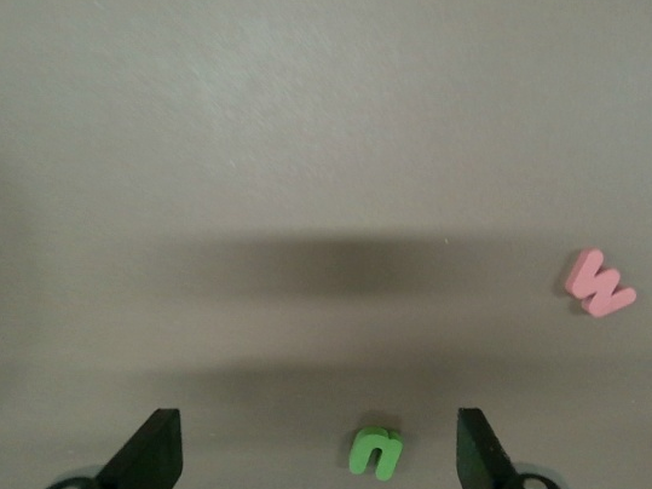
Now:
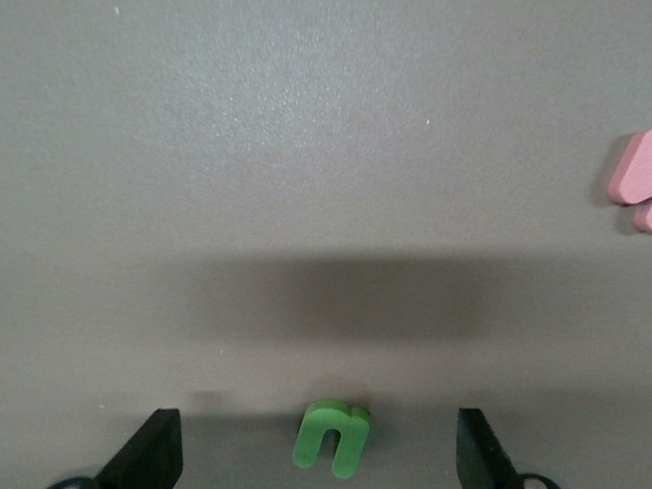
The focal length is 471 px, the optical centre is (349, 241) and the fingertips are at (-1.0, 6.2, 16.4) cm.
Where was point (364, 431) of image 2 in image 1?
[398, 448]
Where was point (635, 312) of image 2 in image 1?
[581, 366]
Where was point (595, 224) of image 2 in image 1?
[556, 308]
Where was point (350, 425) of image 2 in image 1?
[388, 444]
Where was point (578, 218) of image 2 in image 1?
[546, 303]
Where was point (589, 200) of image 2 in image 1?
[553, 292]
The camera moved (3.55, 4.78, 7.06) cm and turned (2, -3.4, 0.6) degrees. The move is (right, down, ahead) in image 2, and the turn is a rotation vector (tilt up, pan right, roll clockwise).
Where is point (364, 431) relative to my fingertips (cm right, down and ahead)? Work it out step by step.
Match in image 1: (398, 448)
Lens distortion: small
Corrected for the turn = (398, 448) rotated by (-2, 3.4, -0.6) degrees = (430, 469)
Disparity in x = 430 - 364 = 66 px
Pixels from centre = 430 - 349 = 81 px
Depth = (focal length × move right - pixels from centre × move ahead) / disparity = (471 × 3.55 - 81 × 7.06) / 66 = (1672.05 - 571.86) / 66 = 1100.19 / 66 = 16.7 cm
Right of the camera = (x - centre x) × depth / focal length = (364 - 349) × 16.7 / 471 = 0.5 cm
Down from the camera = (y - centre y) × depth / focal length = (431 - 241) × 16.7 / 471 = 6.7 cm
Offset = (right, down, depth) - fingertips = (0.5, 6.7, 16.7) - (-1.0, 6.2, 16.4) = (1.5, 0.5, 0.3) cm
Between the fingers? yes
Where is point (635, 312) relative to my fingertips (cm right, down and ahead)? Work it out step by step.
Match in image 1: (581, 366)
Lens distortion: small
Corrected for the turn = (581, 366) rotated by (-2, 3.4, -0.6) degrees = (621, 385)
Disparity in y = 385 - 312 = 73 px
Pixels from centre = 385 - 241 = 144 px
Depth = (focal length × move down - pixels from centre × move ahead) / disparity = (471 × 4.78 - 144 × 7.06) / 73 = (2251.38 - 1016.64) / 73 = 1234.74 / 73 = 16.9 cm
Right of the camera = (x - centre x) × depth / focal length = (635 - 349) × 16.9 / 471 = 10.3 cm
Down from the camera = (y - centre y) × depth / focal length = (312 - 241) × 16.9 / 471 = 2.5 cm
Offset = (right, down, depth) - fingertips = (10.3, 2.5, 16.9) - (-1.0, 6.2, 16.4) = (11.3, -3.7, 0.5) cm
Between the fingers? no
